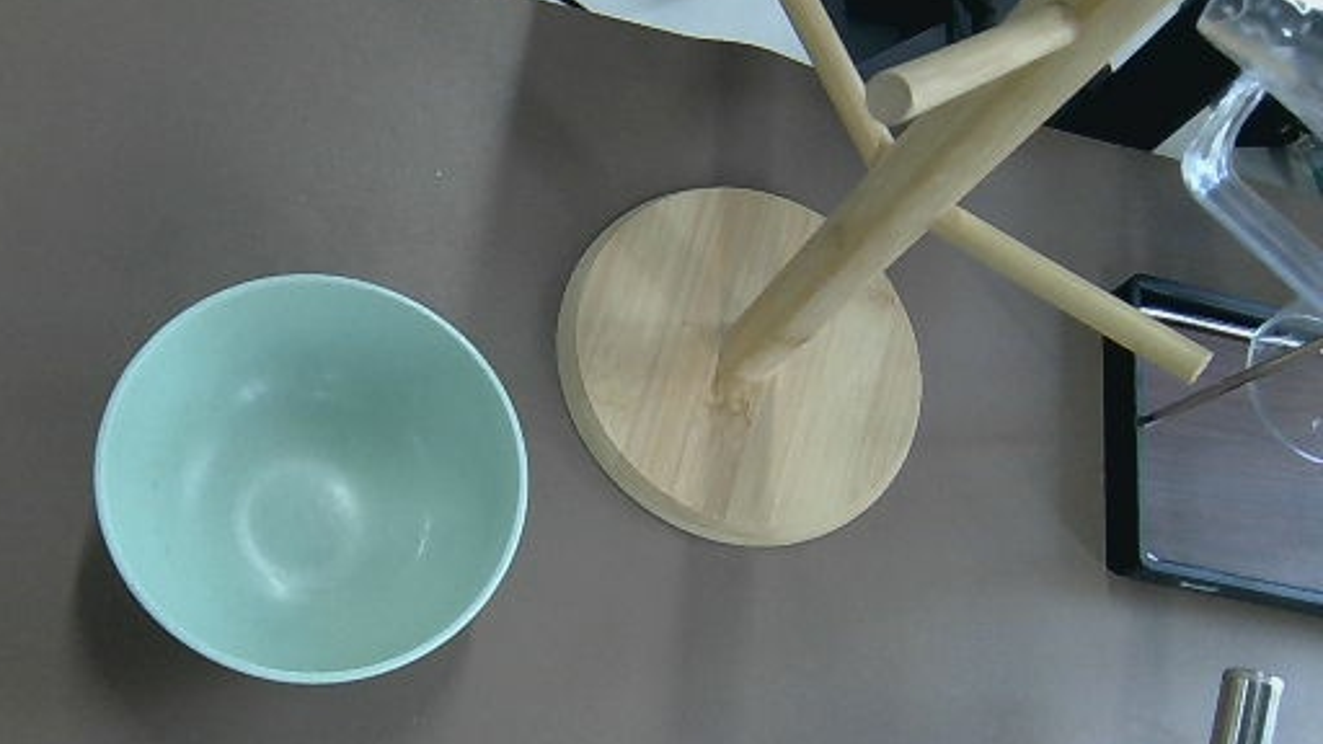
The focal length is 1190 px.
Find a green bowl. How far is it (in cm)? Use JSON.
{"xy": [308, 453], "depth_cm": 41.9}
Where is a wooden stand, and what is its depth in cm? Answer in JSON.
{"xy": [740, 368], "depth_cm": 45.3}
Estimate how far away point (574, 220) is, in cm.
48.4
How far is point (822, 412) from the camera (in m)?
0.466
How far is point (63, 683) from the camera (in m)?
0.394
